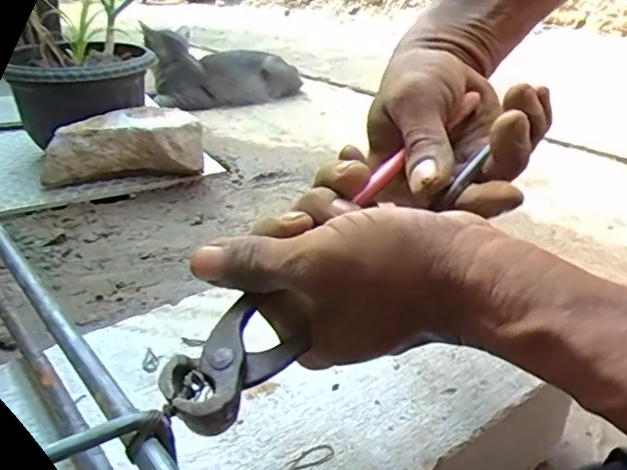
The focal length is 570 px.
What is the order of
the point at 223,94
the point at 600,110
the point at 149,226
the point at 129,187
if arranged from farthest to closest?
1. the point at 600,110
2. the point at 223,94
3. the point at 129,187
4. the point at 149,226

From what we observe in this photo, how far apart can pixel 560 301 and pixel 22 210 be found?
0.727m

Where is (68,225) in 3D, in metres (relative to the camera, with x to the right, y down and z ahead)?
(-0.299, -0.012, 0.699)

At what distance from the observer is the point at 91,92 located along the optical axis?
857 millimetres

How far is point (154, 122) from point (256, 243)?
0.618 metres

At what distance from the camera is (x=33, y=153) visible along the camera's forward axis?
3.124 feet

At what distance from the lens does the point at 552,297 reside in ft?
0.580

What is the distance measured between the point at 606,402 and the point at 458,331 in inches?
1.90

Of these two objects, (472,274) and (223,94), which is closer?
(472,274)

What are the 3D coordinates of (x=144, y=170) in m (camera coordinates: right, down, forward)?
(-0.238, -0.092, 0.809)

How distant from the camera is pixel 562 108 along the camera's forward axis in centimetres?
203.2

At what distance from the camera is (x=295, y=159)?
3.047ft

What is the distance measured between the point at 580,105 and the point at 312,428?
210.6cm

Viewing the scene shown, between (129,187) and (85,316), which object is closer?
(85,316)

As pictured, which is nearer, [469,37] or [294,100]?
[469,37]

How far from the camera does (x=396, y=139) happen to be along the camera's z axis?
0.930ft

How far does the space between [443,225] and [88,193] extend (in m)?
0.687

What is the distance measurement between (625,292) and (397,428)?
0.447ft

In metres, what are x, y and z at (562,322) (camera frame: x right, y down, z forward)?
(0.075, 0.026, 0.171)

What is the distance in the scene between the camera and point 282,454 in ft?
0.850

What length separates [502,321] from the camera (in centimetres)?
17.9

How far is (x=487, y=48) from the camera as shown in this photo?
0.313m

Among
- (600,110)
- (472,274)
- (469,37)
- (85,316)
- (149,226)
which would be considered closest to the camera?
(472,274)
